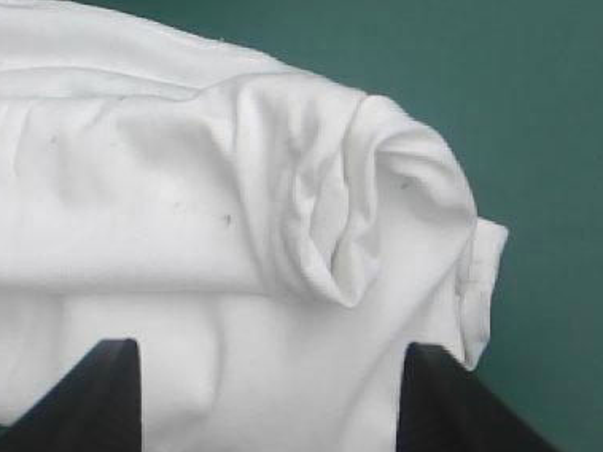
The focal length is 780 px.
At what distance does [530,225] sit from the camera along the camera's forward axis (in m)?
0.259

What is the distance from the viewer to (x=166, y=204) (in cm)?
22.1

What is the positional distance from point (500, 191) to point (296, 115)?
8.7 centimetres

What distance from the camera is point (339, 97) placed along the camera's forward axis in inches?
8.17

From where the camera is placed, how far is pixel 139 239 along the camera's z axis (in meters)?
0.220

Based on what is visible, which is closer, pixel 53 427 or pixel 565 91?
pixel 53 427

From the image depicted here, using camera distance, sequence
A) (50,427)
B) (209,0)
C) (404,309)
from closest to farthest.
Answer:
(50,427) → (404,309) → (209,0)

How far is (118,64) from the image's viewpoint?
0.272 meters

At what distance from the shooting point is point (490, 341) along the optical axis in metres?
0.259

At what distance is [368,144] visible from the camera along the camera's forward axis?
0.662 ft

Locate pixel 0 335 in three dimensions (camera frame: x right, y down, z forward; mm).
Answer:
(-91, 33, 237)

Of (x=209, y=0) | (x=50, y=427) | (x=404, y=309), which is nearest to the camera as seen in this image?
(x=50, y=427)

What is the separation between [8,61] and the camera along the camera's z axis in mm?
272

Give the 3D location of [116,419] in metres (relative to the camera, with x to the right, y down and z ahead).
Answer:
(-0.024, 0.025, 0.104)

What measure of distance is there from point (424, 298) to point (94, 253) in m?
0.093

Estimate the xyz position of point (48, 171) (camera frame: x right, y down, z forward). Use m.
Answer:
(-0.075, -0.016, 0.228)

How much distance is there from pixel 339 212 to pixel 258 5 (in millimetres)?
106

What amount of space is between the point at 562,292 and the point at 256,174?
0.361 feet

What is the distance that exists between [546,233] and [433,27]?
0.256 ft

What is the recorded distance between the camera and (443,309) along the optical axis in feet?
0.759

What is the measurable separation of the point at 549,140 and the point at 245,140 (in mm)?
107
